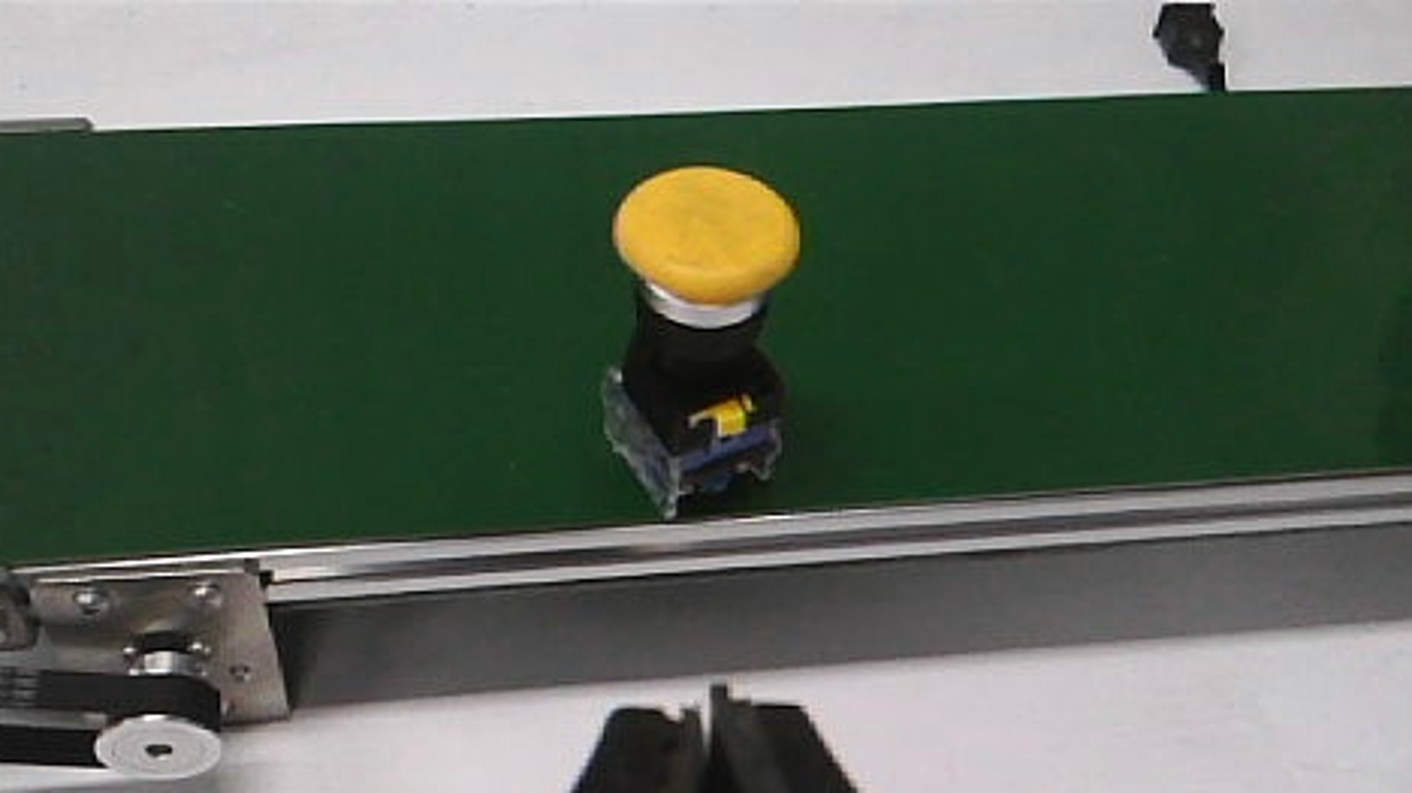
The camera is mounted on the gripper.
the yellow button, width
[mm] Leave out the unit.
37
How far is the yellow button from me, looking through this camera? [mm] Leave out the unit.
302
